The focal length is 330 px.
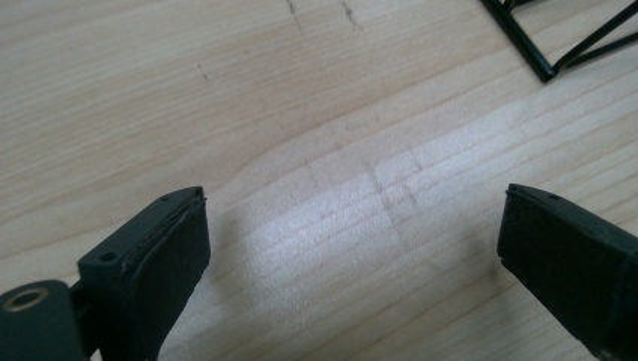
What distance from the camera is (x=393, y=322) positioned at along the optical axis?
99 millimetres

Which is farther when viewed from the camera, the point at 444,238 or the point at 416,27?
the point at 416,27

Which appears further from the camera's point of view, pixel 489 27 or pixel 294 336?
pixel 489 27

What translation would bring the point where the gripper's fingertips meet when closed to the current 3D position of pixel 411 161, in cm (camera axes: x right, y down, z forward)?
(2.3, -1.4, 0.1)

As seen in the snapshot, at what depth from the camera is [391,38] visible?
13.1 centimetres

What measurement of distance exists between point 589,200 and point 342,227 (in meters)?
0.083

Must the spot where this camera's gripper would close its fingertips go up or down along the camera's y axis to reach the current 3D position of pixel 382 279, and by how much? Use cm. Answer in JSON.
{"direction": "down", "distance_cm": 2.4}

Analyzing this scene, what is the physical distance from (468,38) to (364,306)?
0.110m

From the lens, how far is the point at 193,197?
0.082m

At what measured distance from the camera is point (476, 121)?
118 millimetres

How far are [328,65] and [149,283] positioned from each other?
0.099 meters

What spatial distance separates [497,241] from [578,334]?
40 mm

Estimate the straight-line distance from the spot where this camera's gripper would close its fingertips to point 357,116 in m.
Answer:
0.032

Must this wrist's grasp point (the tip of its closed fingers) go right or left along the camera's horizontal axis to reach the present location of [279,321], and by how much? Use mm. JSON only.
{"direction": "left", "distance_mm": 22}

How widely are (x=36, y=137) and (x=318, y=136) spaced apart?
10.7 cm

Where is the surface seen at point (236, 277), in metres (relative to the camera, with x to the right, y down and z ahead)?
(-0.027, 0.031, 0.105)

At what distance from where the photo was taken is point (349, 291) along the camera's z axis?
0.102m

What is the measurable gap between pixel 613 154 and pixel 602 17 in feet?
0.196

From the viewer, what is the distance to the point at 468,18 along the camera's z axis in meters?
0.132

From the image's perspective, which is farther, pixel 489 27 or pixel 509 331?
pixel 489 27

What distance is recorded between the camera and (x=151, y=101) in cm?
12.6

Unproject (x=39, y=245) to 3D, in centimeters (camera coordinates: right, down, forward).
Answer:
(-9.5, 2.2, 11.1)

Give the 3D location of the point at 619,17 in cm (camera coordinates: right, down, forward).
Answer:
(9.7, -5.3, 10.6)

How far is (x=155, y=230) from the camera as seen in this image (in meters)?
0.067

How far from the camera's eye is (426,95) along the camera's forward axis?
12.2cm
